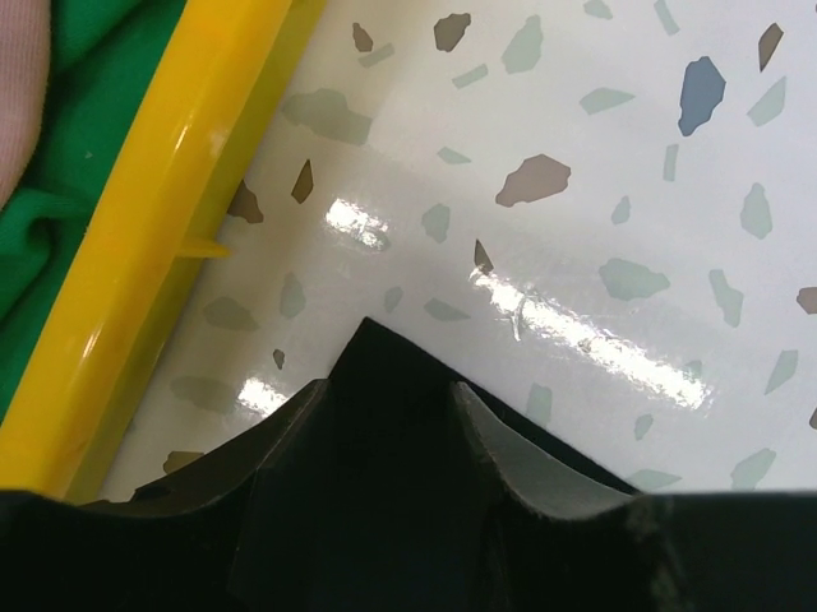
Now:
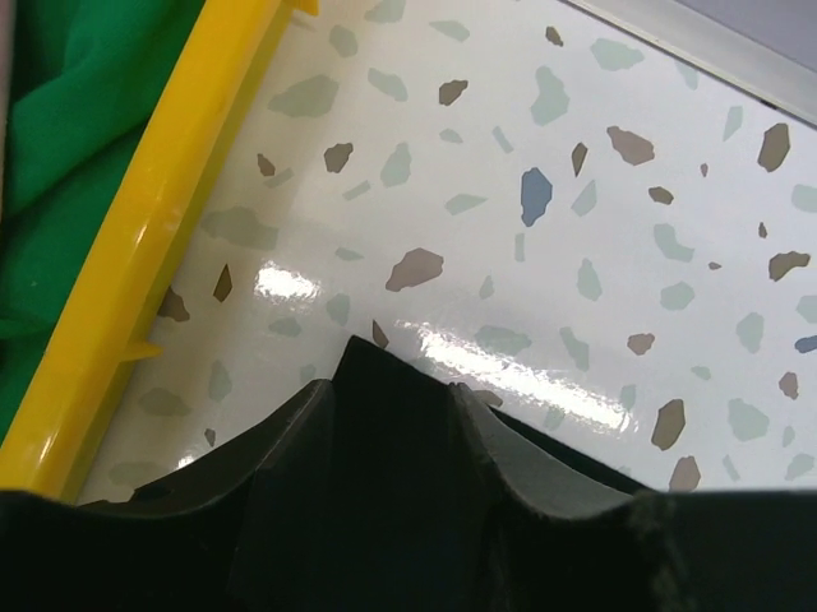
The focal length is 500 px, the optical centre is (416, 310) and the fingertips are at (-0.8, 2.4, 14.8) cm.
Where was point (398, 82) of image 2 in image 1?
out of view
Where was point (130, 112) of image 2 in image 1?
out of view
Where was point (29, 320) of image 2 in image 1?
[83, 199]
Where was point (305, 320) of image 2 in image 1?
[396, 233]
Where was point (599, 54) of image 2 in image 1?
out of view
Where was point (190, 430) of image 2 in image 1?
[258, 348]
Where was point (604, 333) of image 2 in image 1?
[767, 281]
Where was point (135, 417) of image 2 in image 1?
[200, 326]
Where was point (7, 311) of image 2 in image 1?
[57, 186]
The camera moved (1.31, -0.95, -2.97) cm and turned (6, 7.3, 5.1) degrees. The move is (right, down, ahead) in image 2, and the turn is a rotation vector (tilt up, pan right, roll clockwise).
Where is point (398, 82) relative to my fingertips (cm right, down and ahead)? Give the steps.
In image 1: out of view, so can't triangulate
Depth by eye ~ 18.1 cm
Right of the camera = (x - centre x) * depth / focal length = (398 - 416) * 18.1 / 500 = -0.7 cm
Down from the camera = (y - centre y) * depth / focal length = (82 - 310) * 18.1 / 500 = -8.3 cm
Offset = (right, down, depth) - fingertips = (-0.7, -8.3, 18.1) - (-0.8, 2.4, 14.8) = (0.1, -10.7, 3.3) cm
Between the fingers? no
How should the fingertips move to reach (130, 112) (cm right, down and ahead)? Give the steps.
In image 1: out of view, so can't triangulate
Depth by eye ~ 13.0 cm
Right of the camera ~ -7.6 cm
Down from the camera ~ -5.2 cm
Offset = (right, down, depth) - fingertips = (-7.6, -5.2, 13.0) - (-0.8, 2.4, 14.8) = (-6.8, -7.6, -1.8) cm
Between the fingers? no
